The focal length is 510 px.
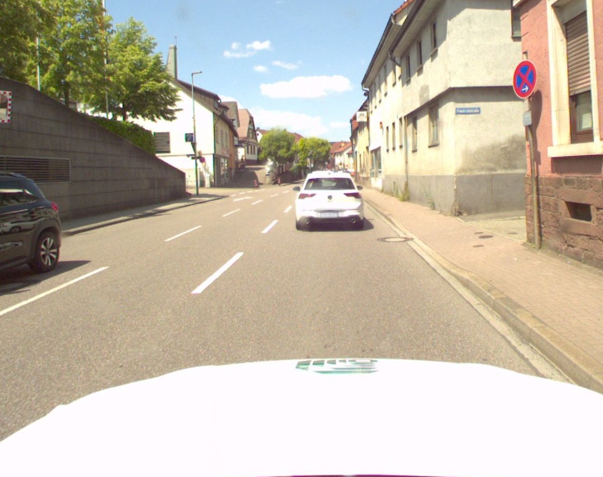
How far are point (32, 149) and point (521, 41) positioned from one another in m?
14.2

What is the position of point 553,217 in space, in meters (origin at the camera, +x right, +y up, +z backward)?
(3.75, 0.31, -7.33)

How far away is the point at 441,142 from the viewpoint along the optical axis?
14.1 metres

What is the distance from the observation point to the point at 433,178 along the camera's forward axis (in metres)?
15.3

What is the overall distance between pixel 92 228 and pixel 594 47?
14.2 metres

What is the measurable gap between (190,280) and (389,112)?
19373 mm

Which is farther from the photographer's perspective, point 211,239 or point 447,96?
point 447,96

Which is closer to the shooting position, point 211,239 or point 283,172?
point 211,239

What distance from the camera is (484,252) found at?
825 cm

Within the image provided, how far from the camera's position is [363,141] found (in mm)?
40915

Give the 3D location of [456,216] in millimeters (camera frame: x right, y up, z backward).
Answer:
(4096, 581, -13082)

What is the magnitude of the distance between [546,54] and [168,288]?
6.33m

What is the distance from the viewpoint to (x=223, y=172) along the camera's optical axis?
183 feet

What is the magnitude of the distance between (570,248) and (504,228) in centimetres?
379

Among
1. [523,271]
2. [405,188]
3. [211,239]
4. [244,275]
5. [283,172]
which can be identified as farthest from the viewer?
[283,172]

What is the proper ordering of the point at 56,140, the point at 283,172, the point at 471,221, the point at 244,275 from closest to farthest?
the point at 244,275, the point at 471,221, the point at 56,140, the point at 283,172

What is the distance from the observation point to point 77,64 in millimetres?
23353

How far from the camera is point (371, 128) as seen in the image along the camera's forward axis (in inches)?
1307

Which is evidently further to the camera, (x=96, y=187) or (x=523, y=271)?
(x=96, y=187)

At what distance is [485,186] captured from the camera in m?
12.9

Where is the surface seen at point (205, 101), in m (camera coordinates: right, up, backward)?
(-9.05, 12.99, -47.69)

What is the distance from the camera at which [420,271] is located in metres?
7.73

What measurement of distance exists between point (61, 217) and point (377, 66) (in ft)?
71.2
